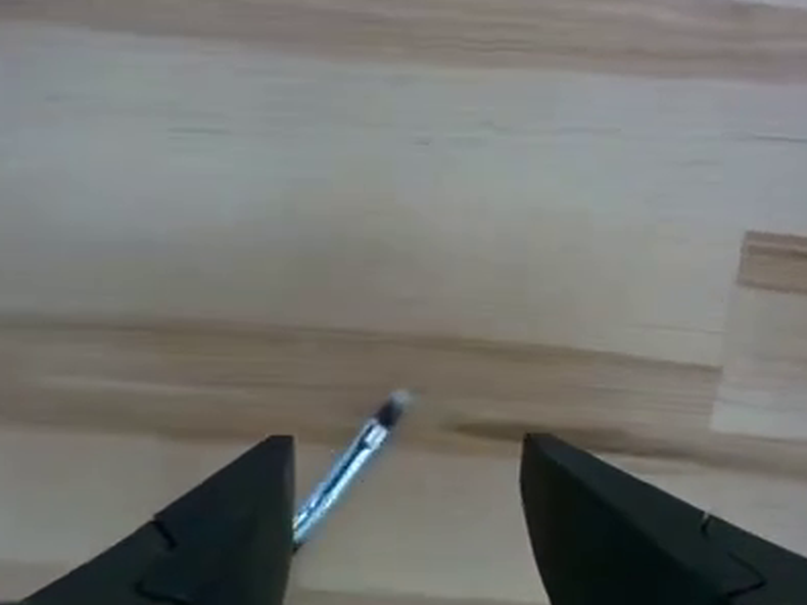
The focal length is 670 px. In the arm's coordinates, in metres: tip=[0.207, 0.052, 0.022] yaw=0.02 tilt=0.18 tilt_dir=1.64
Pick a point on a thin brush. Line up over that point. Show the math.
Thin brush: at (348, 467)
Where the gripper would land: (410, 411)
Offset right in the image ≈ -0.013 m
Offset up in the image ≈ -0.012 m
Image right, in the arm's axes = (cos(yaw), sin(yaw)) = (cos(0.02), sin(0.02)) = (1.000, 0.020)
Image up, in the arm's axes = (-sin(yaw), cos(yaw)) = (-0.020, 1.000)
Move = offset right × image right + offset up × image up = -0.013 × (1.000, 0.020) + (-0.012) × (-0.020, 1.000) = (-0.013, -0.012) m
Goal = tip + move = (0.207, 0.052) + (-0.013, -0.012) = (0.194, 0.040) m
Length of the move = √((-0.013)² + (-0.012)²) = 0.018 m
Lined up before the move (within 0.02 m)? 0.018 < 0.02, so yes
